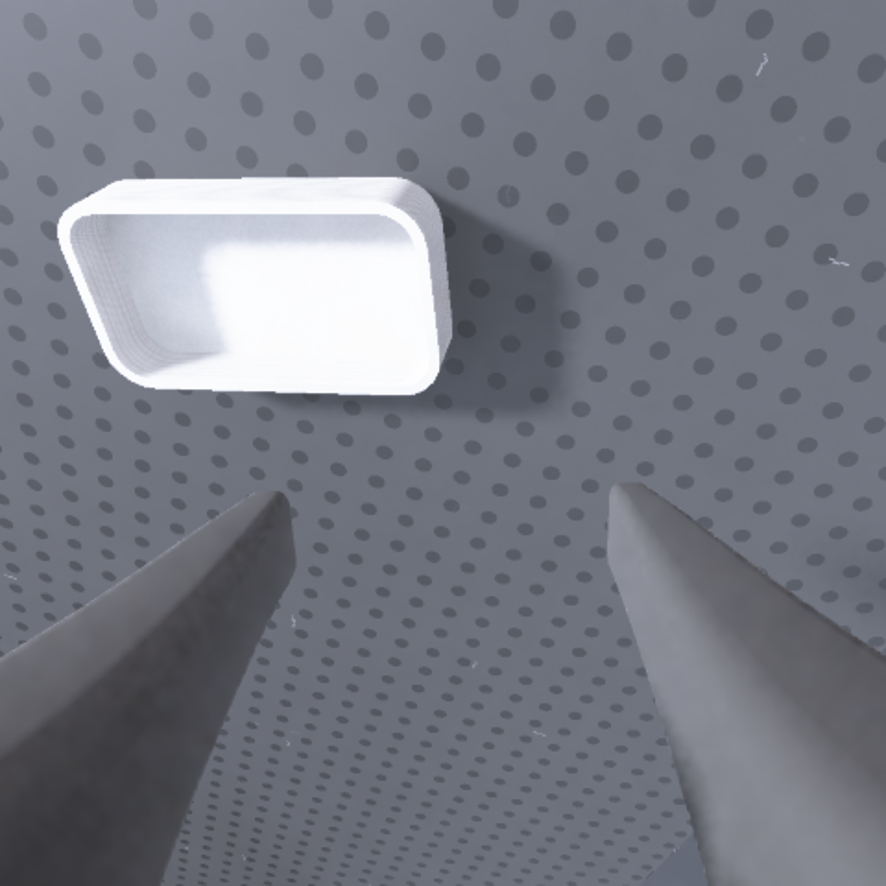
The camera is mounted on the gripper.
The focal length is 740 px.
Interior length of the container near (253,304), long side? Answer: Roughly 7 centimetres.
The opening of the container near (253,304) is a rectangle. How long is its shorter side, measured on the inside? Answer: Roughly 4 centimetres.
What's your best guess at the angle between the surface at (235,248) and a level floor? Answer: Roughly 0 deg.
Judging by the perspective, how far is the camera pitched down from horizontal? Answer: Roughly 52 deg.
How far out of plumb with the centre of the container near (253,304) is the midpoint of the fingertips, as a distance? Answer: Roughly 5 centimetres.
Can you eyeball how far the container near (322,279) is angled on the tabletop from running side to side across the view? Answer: Roughly 6 deg.
